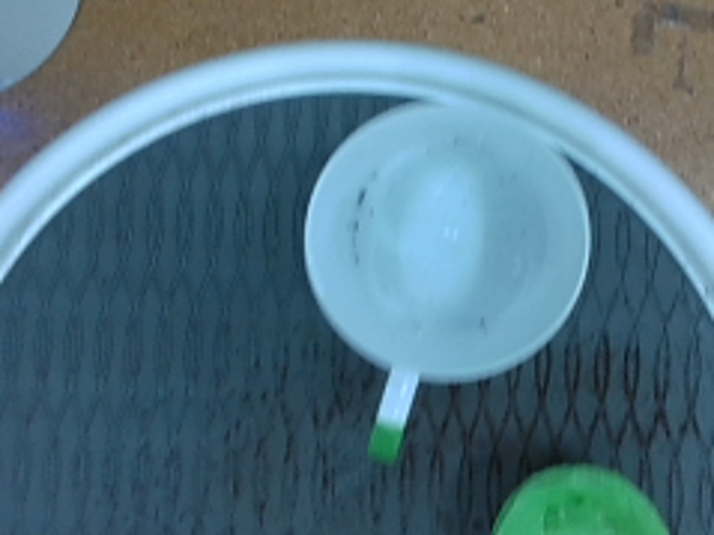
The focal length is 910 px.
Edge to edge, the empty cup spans 7 cm.
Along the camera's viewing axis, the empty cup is 30 cm out.
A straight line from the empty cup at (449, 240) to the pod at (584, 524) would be 10 cm long.
